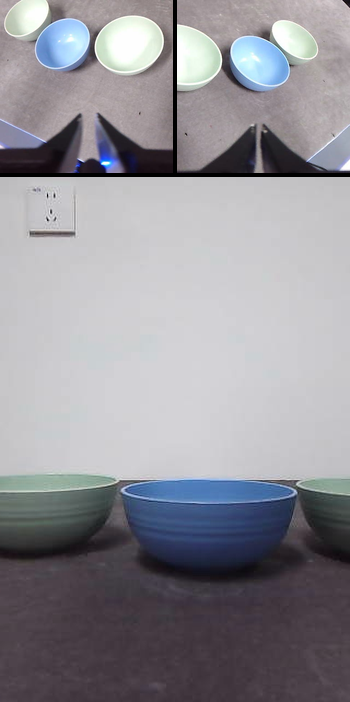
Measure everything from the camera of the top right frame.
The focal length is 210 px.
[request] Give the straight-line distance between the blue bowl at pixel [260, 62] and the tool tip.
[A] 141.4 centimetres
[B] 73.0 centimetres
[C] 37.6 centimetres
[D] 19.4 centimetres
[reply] [C]
